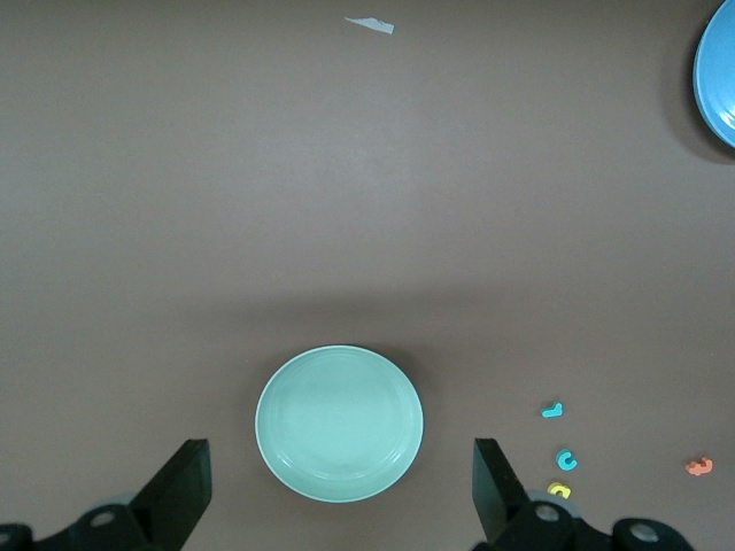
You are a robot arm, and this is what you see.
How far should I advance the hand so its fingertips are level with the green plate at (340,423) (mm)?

371 mm

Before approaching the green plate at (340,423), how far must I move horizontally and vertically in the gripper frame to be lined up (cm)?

left: 2.8 cm, down: 14.6 cm

